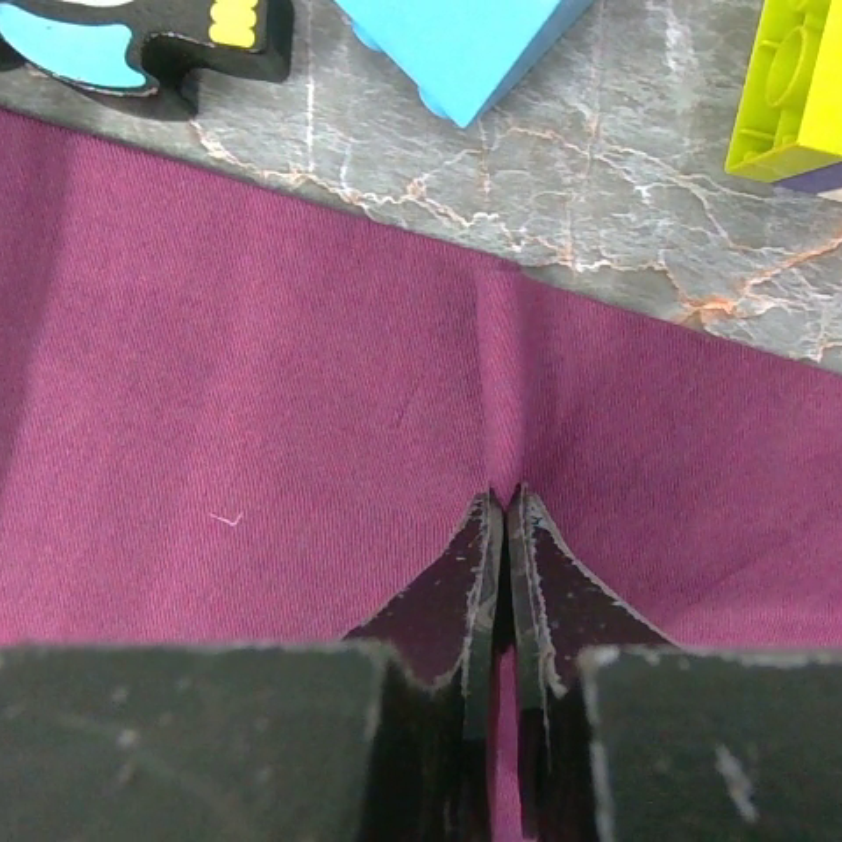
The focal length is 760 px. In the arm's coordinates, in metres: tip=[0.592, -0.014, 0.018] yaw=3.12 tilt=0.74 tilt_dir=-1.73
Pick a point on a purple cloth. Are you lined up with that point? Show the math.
Purple cloth: at (171, 390)
Spot straight below the gripper: (504, 502)
Offset right in the image ≈ -0.065 m
Offset up in the image ≈ 0.024 m
Image right, in the arm's axes = (cos(yaw), sin(yaw)) = (cos(3.12), sin(3.12)) = (-1.000, 0.022)
Image up, in the arm's axes = (-sin(yaw), cos(yaw)) = (-0.022, -1.000)
Move = offset right × image right + offset up × image up = -0.065 × (-1.000, 0.022) + 0.024 × (-0.022, -1.000) = (0.064, -0.025) m
Goal = tip + move = (0.592, -0.014) + (0.064, -0.025) = (0.656, -0.039) m
Distance to move = √(0.064² + (-0.025)²) = 0.069 m
Lined up (within 0.02 m)? 0.069 ≥ 0.02, so no
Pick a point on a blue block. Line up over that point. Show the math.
Blue block: at (465, 44)
Spot straight below the gripper: (504, 502)
Offset right in the image ≈ -0.009 m
Offset up in the image ≈ 0.080 m
Image right, in the arm's axes = (cos(yaw), sin(yaw)) = (cos(3.12), sin(3.12)) = (-1.000, 0.022)
Image up, in the arm's axes = (-sin(yaw), cos(yaw)) = (-0.022, -1.000)
Move = offset right × image right + offset up × image up = -0.009 × (-1.000, 0.022) + 0.080 × (-0.022, -1.000) = (0.007, -0.080) m
Goal = tip + move = (0.592, -0.014) + (0.007, -0.080) = (0.599, -0.094) m
Distance to move = √(0.007² + (-0.080)²) = 0.080 m
Lined up already (within 0.02 m)? 0.080 ≥ 0.02, so no
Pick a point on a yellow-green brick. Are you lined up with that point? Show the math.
Yellow-green brick: at (821, 35)
Spot straight below the gripper: (504, 502)
Offset right in the image ≈ 0.044 m
Offset up in the image ≈ 0.080 m
Image right, in the arm's axes = (cos(yaw), sin(yaw)) = (cos(3.12), sin(3.12)) = (-1.000, 0.022)
Image up, in the arm's axes = (-sin(yaw), cos(yaw)) = (-0.022, -1.000)
Move = offset right × image right + offset up × image up = 0.044 × (-1.000, 0.022) + 0.080 × (-0.022, -1.000) = (-0.046, -0.079) m
Goal = tip + move = (0.592, -0.014) + (-0.046, -0.079) = (0.546, -0.093) m
Distance to move = √((-0.046)² + (-0.079)²) = 0.091 m
Lined up (within 0.02 m)? 0.091 ≥ 0.02, so no
